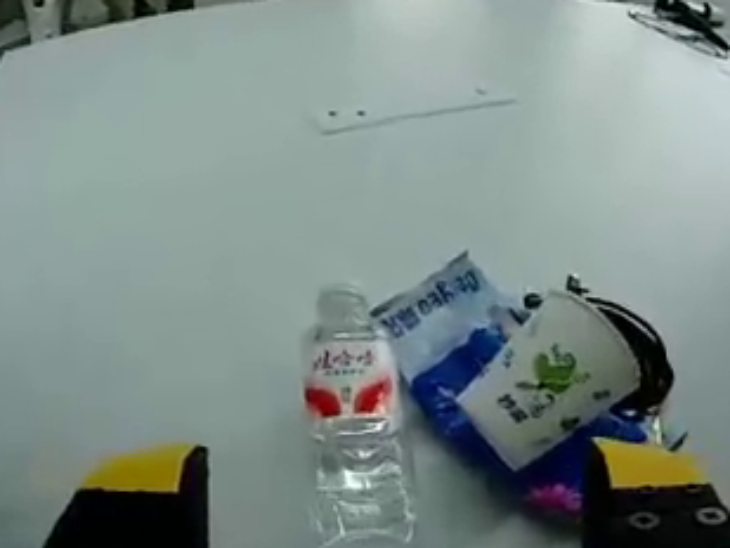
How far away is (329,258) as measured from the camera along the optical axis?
39.2cm

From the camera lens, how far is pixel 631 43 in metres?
1.019

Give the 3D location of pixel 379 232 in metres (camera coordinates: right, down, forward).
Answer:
(0.012, -0.035, 0.420)

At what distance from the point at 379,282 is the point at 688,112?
721mm

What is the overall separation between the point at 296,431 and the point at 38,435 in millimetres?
169

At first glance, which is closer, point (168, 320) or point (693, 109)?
point (168, 320)

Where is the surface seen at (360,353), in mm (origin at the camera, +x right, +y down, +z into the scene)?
(-3, 42, 261)

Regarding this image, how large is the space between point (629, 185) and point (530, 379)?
1.295 feet

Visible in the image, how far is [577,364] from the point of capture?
0.724 feet

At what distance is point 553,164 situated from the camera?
52.5 cm

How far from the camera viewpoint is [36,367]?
0.953 ft

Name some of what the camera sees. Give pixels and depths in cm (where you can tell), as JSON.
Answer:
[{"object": "white paper cup", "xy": [542, 383], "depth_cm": 22.2}, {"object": "black cable coil", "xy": [646, 355]}, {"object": "thin pale strip", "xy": [416, 109], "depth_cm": 58.9}, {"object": "clear water bottle", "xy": [353, 438]}, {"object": "white table", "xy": [216, 190], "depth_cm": 44.5}]

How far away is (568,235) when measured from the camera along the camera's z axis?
0.434 m

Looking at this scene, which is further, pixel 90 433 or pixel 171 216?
pixel 171 216

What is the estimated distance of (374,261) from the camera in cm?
39.4

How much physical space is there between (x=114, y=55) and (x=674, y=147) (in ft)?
2.896

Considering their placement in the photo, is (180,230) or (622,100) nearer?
(180,230)

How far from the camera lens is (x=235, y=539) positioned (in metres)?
0.233
